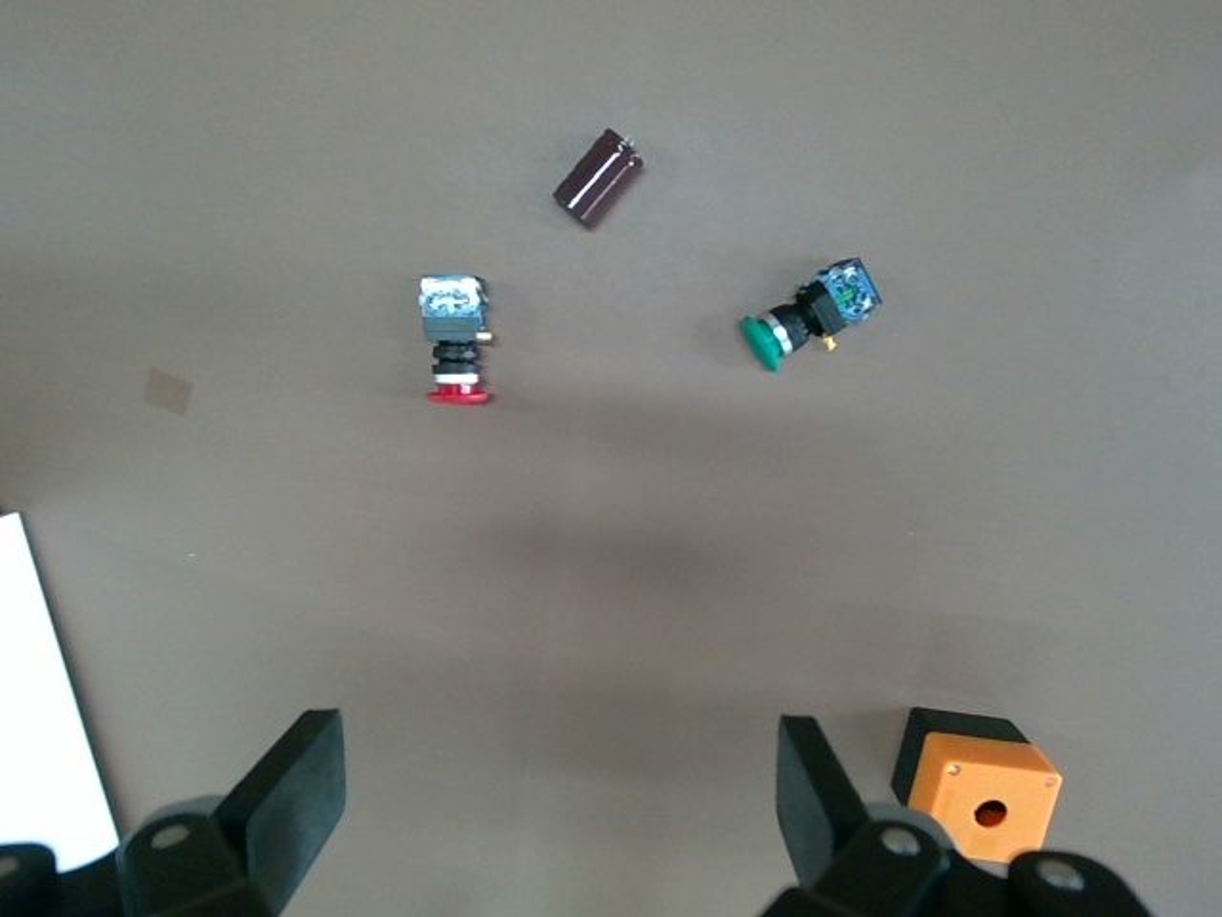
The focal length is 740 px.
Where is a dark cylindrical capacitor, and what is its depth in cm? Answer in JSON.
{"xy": [604, 172], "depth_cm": 43.3}
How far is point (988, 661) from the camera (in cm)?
52.3
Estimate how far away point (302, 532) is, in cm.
51.3
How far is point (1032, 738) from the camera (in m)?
0.536
